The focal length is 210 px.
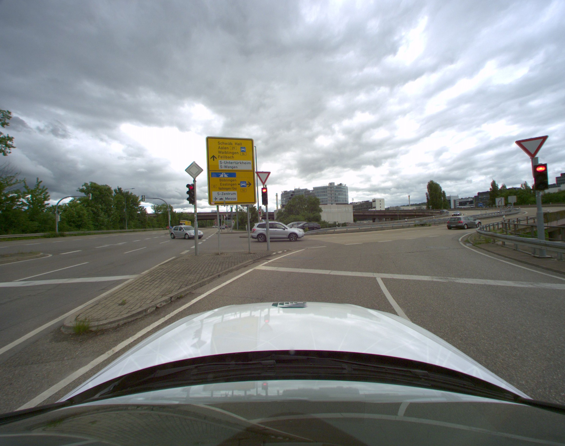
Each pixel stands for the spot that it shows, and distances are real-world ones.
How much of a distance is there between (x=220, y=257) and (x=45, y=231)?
3835 centimetres

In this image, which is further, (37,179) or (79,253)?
(37,179)

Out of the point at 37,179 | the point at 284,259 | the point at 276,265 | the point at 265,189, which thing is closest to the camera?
the point at 276,265

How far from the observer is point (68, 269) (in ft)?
24.2

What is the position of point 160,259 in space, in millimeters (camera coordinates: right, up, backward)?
(-5765, -1709, -9711)

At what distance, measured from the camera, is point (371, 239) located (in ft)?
54.7

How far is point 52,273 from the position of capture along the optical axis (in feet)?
22.6

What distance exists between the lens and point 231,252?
35.4 feet

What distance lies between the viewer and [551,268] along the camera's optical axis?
6.10 meters

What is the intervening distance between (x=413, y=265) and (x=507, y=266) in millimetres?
2763

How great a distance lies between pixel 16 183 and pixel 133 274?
3540 centimetres

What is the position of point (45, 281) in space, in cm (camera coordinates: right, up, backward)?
(-667, -163, -585)

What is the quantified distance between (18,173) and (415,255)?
47.0 m

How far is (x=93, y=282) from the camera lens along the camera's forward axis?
5.78 meters

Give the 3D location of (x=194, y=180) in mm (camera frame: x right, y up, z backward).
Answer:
(-4324, 1906, -9953)

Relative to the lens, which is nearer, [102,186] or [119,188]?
[102,186]

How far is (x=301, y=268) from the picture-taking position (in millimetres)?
6847

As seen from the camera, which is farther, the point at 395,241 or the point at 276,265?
the point at 395,241

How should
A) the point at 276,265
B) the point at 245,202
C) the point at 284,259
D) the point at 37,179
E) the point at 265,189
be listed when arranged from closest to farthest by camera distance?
the point at 276,265
the point at 284,259
the point at 245,202
the point at 265,189
the point at 37,179

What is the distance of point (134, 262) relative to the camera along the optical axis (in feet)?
29.4

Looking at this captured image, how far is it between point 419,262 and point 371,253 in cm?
233

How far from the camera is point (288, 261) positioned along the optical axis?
321 inches

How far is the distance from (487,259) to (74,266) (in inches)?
610
